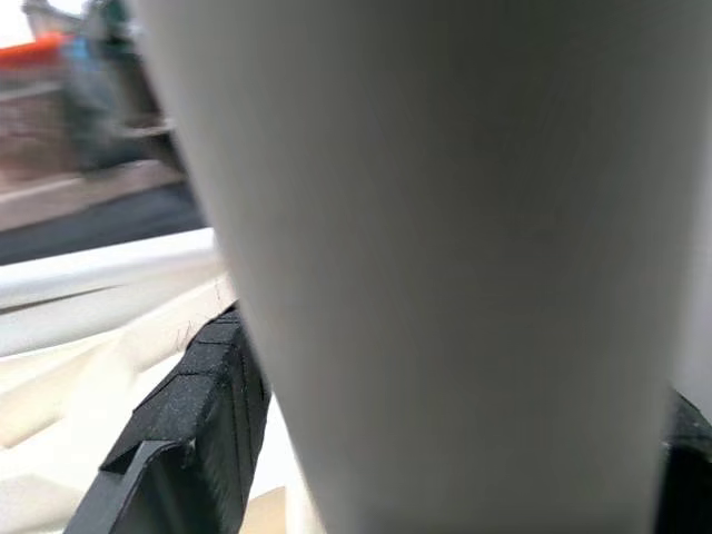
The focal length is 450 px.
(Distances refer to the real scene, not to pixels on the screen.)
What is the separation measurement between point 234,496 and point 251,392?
0.054 ft

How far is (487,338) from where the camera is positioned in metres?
0.054

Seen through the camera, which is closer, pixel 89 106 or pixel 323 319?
pixel 323 319

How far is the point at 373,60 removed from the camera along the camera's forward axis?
0.044 meters

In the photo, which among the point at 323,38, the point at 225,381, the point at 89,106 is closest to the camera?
the point at 323,38

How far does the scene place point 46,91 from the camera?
88.0cm

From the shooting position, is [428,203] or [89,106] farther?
[89,106]

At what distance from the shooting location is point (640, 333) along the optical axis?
0.196ft

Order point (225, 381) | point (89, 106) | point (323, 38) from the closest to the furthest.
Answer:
point (323, 38), point (225, 381), point (89, 106)

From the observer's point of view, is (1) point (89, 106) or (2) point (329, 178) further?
(1) point (89, 106)

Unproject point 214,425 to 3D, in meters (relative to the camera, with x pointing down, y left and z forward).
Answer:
(0.024, 0.021, 0.065)

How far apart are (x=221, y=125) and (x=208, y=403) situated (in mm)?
39

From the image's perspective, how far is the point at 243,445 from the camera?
0.075 m

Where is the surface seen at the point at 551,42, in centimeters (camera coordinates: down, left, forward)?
(-2.2, -1.9, 4.4)

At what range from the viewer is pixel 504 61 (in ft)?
0.144

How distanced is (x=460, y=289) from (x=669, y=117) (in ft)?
0.099

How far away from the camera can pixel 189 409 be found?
0.064 metres

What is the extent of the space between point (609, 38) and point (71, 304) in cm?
36.0

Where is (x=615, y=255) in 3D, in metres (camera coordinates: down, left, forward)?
(-0.001, -0.030, 0.052)

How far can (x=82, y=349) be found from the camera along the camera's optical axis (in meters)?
0.282

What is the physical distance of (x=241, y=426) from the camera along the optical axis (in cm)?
7.5
